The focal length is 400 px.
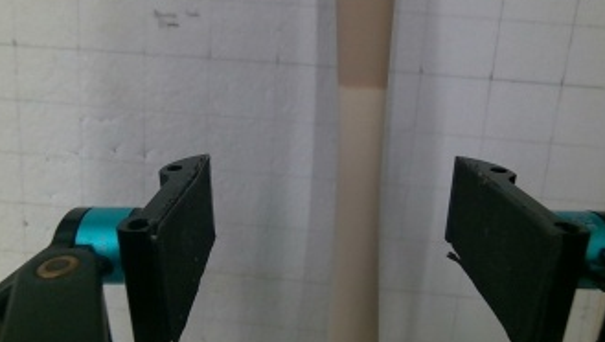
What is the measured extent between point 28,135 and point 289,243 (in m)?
0.104

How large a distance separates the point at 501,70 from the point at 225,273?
121 mm

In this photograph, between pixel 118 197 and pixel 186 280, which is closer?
pixel 186 280

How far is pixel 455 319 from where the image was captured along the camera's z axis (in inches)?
6.02

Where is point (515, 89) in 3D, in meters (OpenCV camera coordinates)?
(0.072, -0.028, 0.135)

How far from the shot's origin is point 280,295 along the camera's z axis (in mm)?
153

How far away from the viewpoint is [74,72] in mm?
138

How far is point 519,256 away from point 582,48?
9.5 centimetres

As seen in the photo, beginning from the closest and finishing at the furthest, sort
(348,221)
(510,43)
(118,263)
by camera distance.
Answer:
1. (118,263)
2. (348,221)
3. (510,43)

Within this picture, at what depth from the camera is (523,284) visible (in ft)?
0.243

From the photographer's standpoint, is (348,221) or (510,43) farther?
(510,43)

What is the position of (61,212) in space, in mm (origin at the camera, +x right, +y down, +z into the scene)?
(-92, 16, 149)

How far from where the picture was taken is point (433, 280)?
0.492 ft

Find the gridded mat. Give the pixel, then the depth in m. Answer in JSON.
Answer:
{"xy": [170, 19], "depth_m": 0.134}

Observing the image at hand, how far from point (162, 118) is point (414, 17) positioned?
0.093 meters

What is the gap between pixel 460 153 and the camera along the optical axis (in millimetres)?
140

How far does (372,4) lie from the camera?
109 millimetres

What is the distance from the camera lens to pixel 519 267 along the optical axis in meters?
0.075
